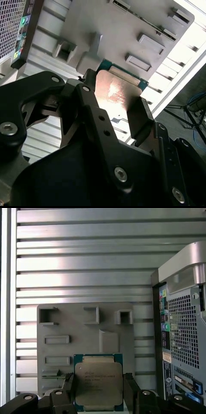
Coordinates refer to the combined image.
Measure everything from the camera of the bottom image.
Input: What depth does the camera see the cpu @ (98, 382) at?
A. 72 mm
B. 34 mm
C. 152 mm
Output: C.
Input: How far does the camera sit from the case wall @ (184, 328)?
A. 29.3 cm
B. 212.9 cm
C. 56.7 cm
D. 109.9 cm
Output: A.
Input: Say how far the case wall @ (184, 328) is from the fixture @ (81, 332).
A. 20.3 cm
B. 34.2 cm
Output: A.
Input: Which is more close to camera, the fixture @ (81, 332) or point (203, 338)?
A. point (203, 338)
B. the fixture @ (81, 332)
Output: A.
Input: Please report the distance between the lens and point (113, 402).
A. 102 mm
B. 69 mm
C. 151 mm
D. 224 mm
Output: C.
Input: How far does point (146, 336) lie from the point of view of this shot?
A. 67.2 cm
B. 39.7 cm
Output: B.
